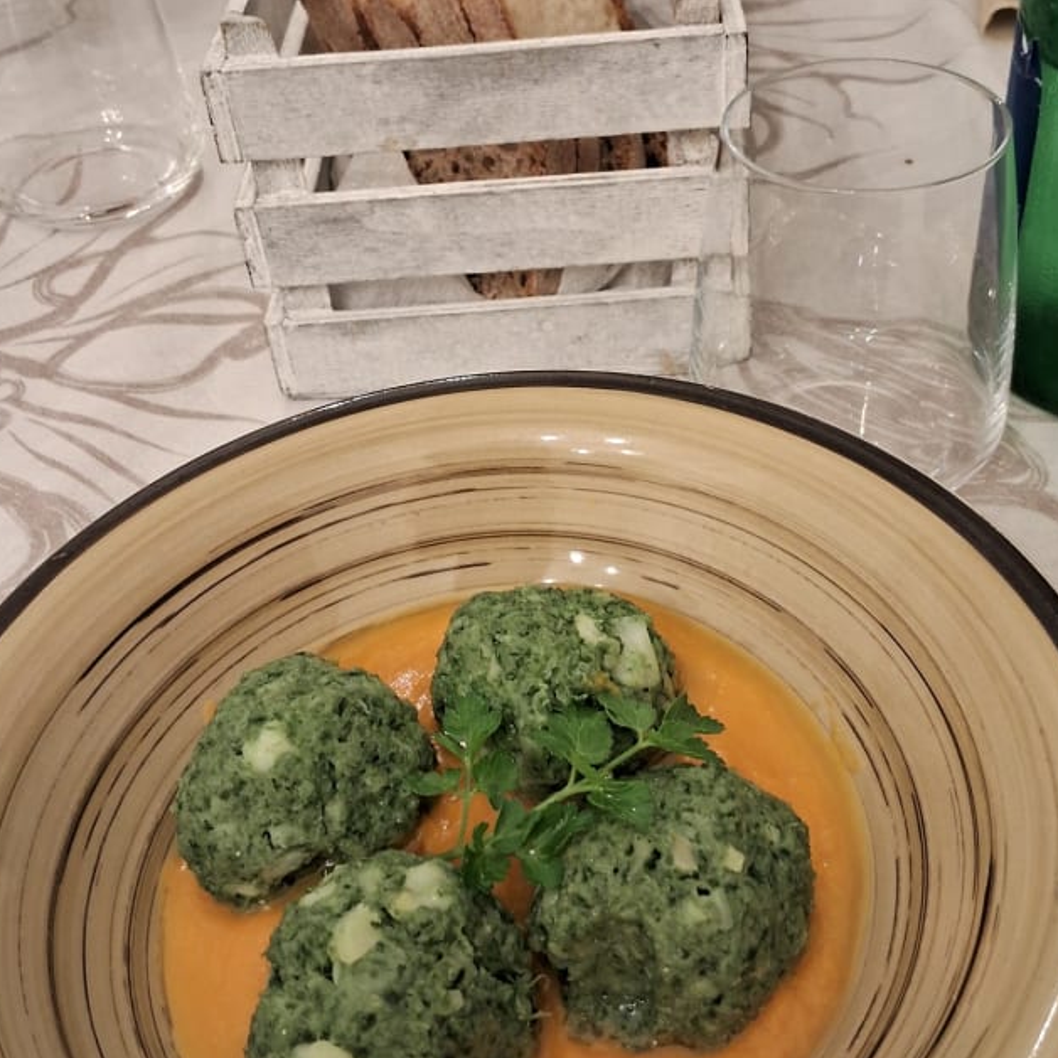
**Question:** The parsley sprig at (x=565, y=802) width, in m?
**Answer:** The parsley sprig at (x=565, y=802): about 0.042m.

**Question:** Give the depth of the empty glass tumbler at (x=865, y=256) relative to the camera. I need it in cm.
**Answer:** Approximately 46.9cm.

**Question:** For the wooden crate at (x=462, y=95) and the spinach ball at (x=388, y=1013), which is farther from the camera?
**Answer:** It would be the wooden crate.

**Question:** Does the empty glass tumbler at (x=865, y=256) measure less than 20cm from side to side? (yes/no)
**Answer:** Yes.

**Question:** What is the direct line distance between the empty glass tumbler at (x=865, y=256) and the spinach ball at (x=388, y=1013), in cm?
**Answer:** The distance is about 22.5cm.

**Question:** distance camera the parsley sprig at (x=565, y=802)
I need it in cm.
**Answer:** The camera is 38.3cm from the parsley sprig at (x=565, y=802).

